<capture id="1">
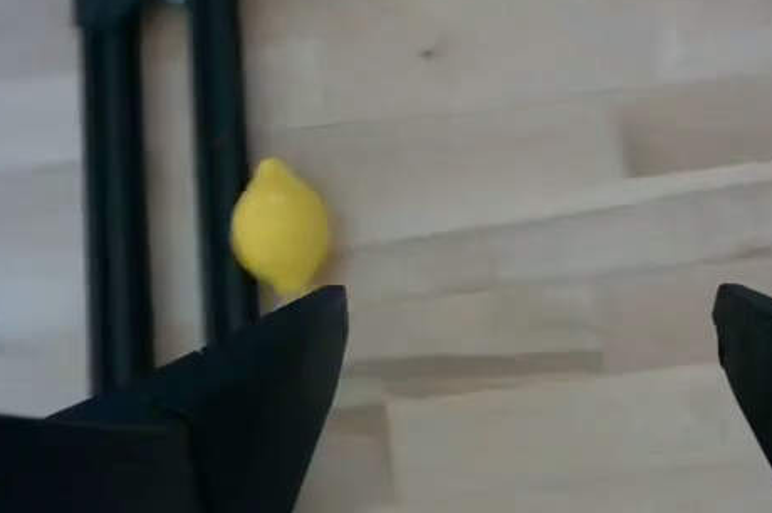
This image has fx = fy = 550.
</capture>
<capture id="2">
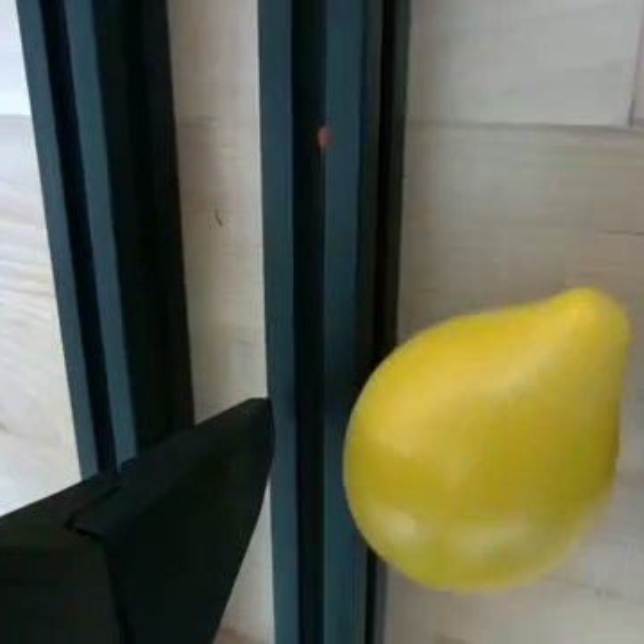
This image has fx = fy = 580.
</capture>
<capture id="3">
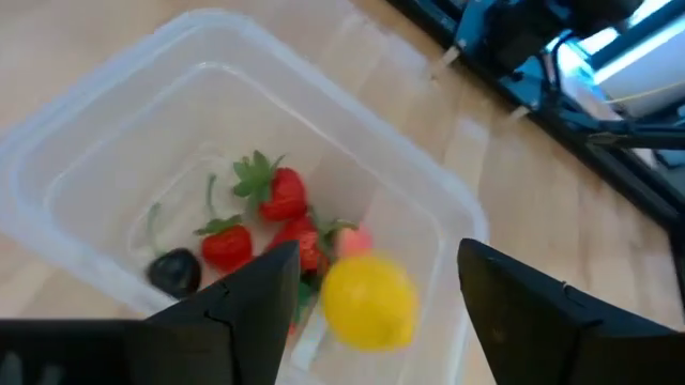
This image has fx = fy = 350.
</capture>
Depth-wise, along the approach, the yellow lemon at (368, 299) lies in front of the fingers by 0.042 m.
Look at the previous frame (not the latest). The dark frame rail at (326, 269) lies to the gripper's left.
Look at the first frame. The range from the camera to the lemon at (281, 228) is 0.235 m.
